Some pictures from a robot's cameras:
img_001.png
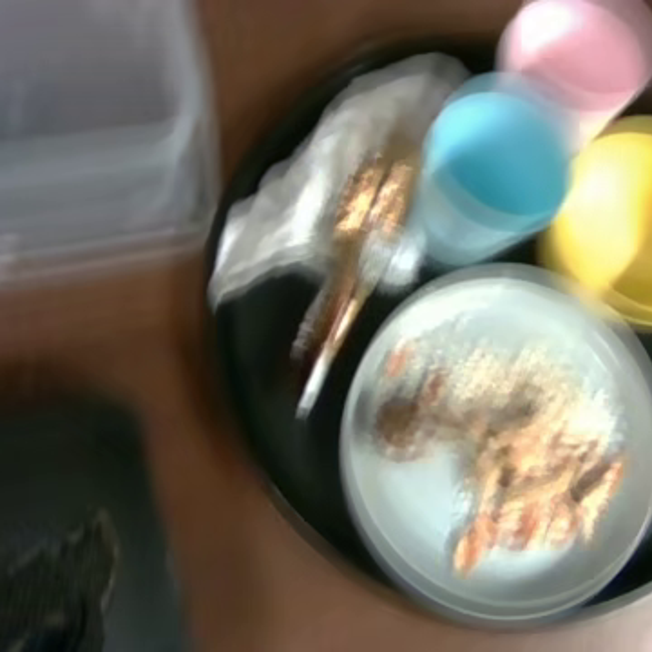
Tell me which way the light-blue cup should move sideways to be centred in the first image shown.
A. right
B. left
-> B
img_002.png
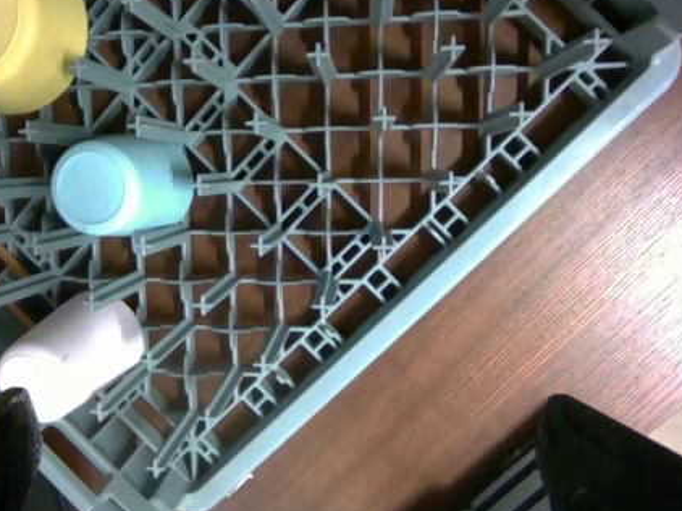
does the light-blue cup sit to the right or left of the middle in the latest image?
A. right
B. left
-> B
